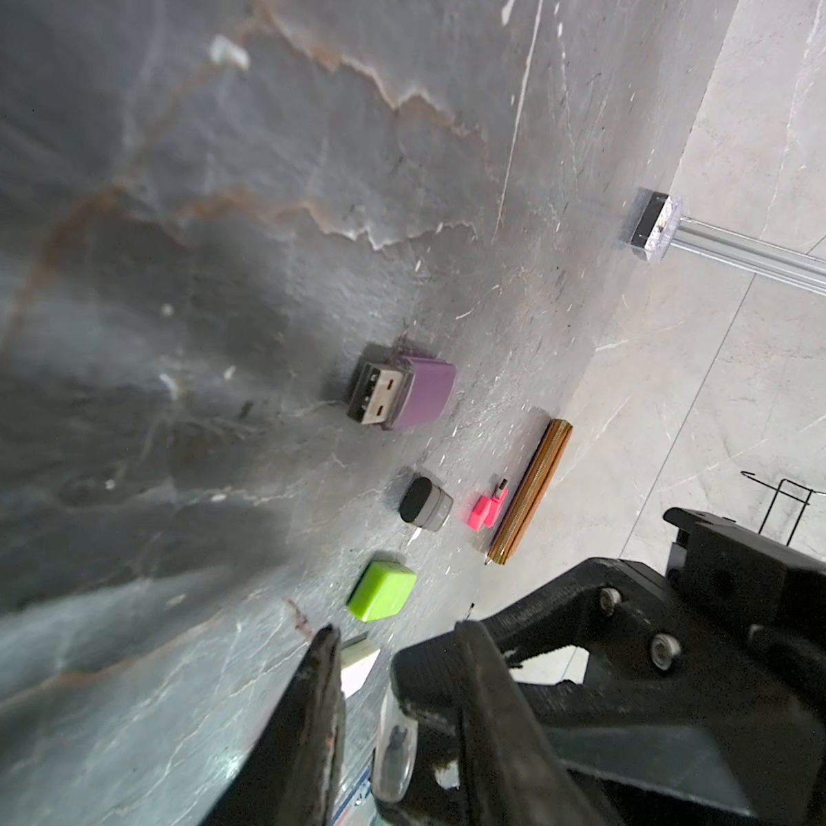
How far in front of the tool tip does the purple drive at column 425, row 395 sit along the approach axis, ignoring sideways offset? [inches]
1.8 inches

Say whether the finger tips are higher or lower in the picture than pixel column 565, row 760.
higher

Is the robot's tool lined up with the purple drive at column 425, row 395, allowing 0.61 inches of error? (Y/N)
N

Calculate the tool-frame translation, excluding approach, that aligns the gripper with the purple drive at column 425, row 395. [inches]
right: 0.3 inches; up: 1.3 inches

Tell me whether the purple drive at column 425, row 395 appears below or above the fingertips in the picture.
above

